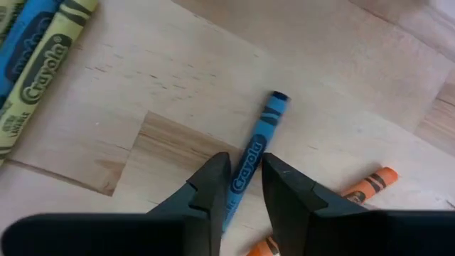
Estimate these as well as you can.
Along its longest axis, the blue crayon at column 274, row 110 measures 2 in.
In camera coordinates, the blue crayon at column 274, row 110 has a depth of 4 in.
